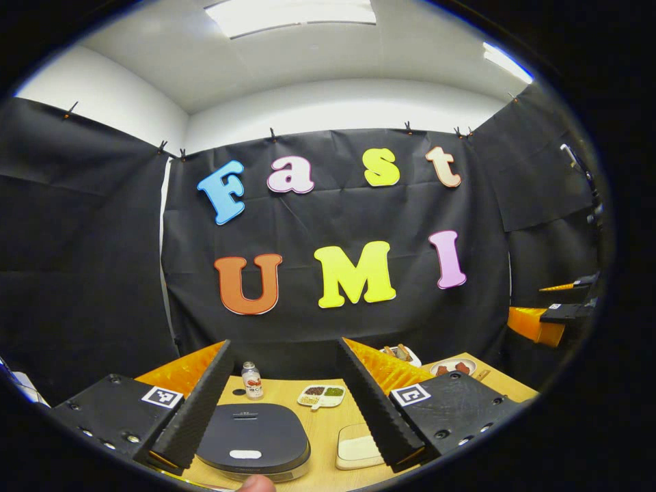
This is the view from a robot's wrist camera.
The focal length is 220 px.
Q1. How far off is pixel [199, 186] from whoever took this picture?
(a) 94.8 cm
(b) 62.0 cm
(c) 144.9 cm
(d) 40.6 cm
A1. a

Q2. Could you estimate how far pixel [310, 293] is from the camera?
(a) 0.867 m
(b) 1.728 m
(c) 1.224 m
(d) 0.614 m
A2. a

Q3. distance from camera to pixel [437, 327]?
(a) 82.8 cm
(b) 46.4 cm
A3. a

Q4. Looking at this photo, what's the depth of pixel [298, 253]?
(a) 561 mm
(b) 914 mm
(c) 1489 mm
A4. b

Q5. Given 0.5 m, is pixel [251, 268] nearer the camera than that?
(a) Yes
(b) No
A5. b

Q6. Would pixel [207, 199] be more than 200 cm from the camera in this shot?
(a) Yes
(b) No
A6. b

